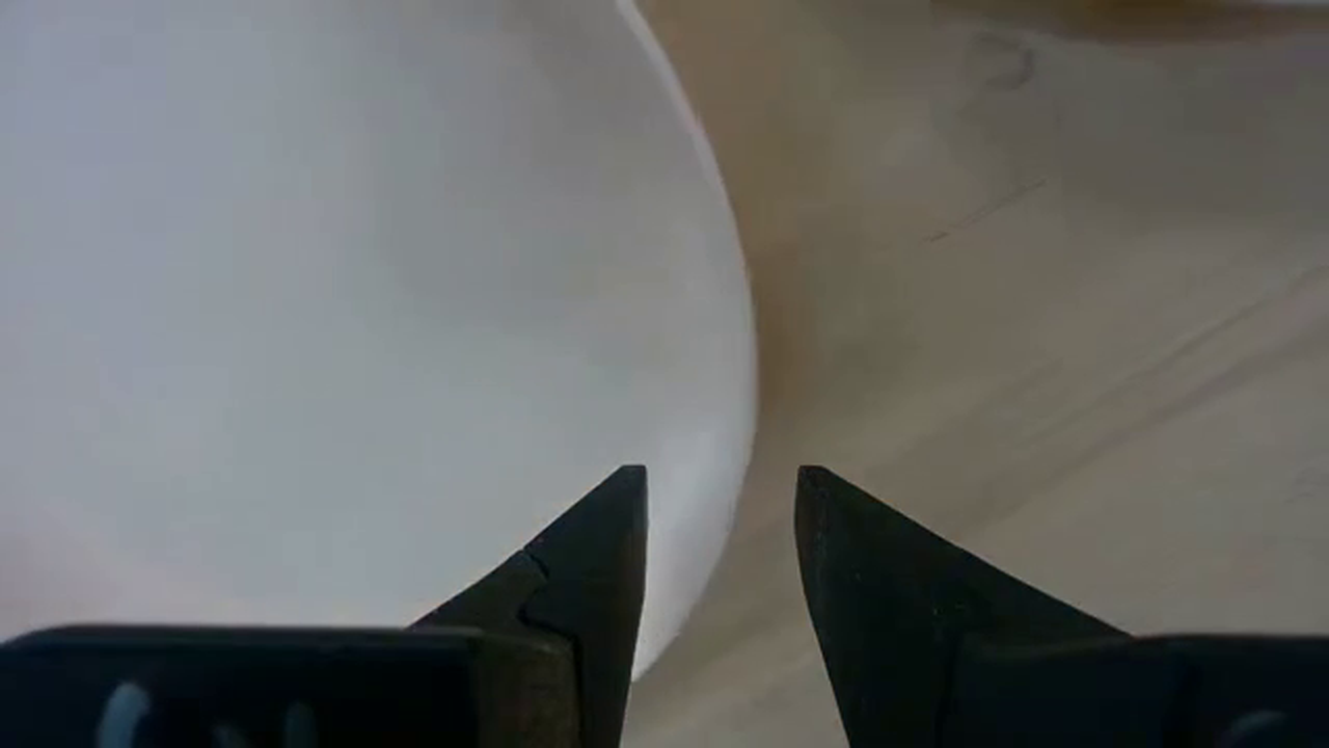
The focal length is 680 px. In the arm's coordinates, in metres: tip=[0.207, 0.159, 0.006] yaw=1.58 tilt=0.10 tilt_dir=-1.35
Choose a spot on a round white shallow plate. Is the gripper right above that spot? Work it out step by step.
Round white shallow plate: at (376, 283)
Spot straight below the gripper: (732, 447)
Offset right in the image ≈ -0.064 m
Offset up in the image ≈ 0.030 m
Image right, in the arm's axes = (cos(yaw), sin(yaw)) = (cos(1.58), sin(1.58)) = (-0.009, 1.000)
Image up, in the arm's axes = (-sin(yaw), cos(yaw)) = (-1.000, -0.009)
Move = offset right × image right + offset up × image up = -0.064 × (-0.009, 1.000) + 0.030 × (-1.000, -0.009) = (-0.029, -0.064) m
New position = tip + move = (0.207, 0.159) + (-0.029, -0.064) = (0.178, 0.095) m
Length of the move = √((-0.029)² + (-0.064)²) = 0.070 m
Lined up (within 0.02 m)? 0.070 ≥ 0.02, so no
